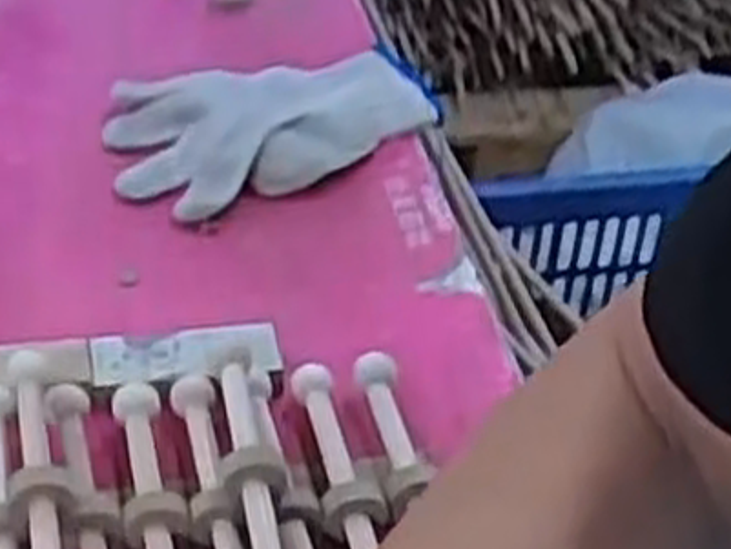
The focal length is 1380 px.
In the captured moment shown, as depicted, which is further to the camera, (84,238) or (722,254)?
(84,238)

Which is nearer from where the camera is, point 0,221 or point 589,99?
point 0,221

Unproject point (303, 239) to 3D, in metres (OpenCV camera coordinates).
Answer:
(-0.031, -0.017, 0.680)

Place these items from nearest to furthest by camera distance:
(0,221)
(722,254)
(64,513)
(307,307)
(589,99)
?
(722,254)
(64,513)
(307,307)
(0,221)
(589,99)

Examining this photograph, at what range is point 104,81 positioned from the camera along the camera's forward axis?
0.756 m

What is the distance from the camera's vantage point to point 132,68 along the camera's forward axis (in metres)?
0.760

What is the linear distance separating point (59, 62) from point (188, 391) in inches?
11.26

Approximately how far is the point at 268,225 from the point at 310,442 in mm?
148

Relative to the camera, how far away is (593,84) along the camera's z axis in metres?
1.699

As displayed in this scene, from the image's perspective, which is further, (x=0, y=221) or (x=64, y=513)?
(x=0, y=221)

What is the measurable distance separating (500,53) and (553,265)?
0.586 meters

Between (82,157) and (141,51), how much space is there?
0.271 feet

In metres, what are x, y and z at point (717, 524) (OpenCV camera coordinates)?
(0.105, 0.075, 0.421)

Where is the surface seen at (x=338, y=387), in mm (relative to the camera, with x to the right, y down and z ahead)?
(-11, 47, 575)

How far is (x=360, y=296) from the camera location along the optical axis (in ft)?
2.110

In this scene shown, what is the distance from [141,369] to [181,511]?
0.092 m

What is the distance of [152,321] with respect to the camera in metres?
0.643

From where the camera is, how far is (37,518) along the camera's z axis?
0.493m

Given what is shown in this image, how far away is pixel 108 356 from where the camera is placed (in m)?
0.592

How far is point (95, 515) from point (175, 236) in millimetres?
205

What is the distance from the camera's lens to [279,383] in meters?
0.585

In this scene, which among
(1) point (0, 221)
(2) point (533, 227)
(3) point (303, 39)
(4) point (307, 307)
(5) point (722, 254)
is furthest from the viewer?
(2) point (533, 227)

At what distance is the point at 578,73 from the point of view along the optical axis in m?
1.696
